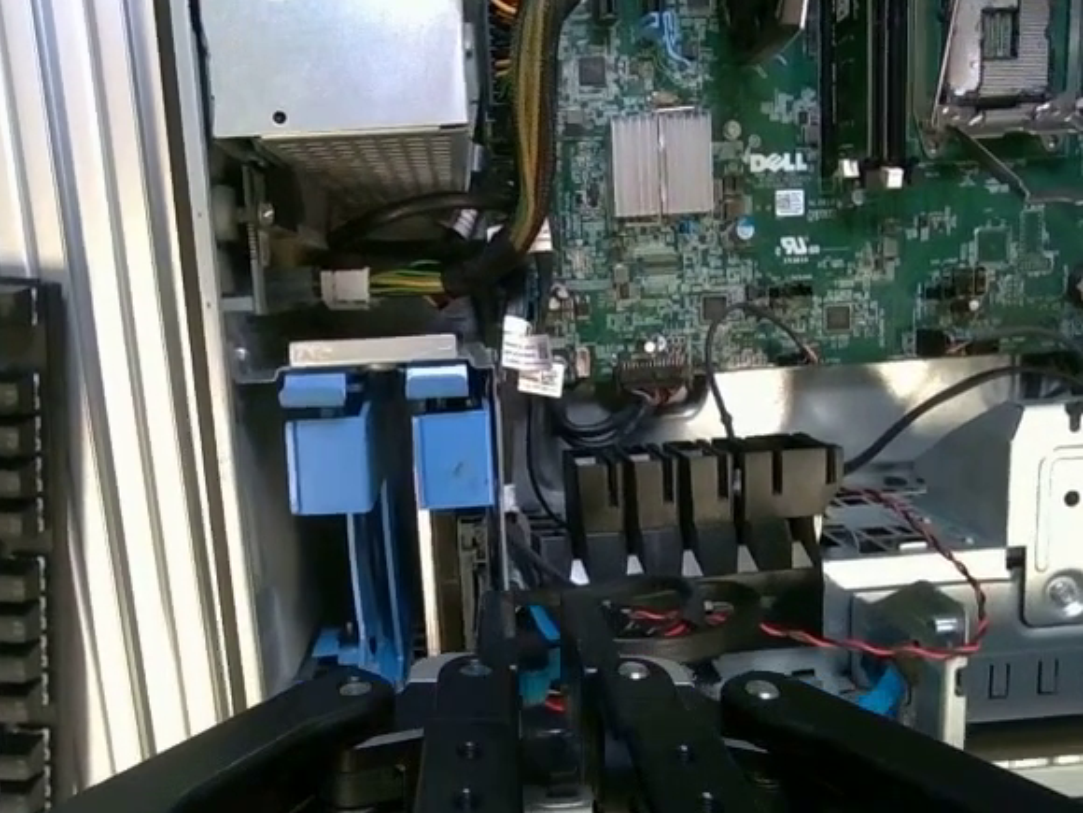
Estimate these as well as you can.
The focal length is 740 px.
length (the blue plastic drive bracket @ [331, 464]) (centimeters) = 3.8
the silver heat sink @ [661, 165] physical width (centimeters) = 4.3
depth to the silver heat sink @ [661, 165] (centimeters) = 31.9
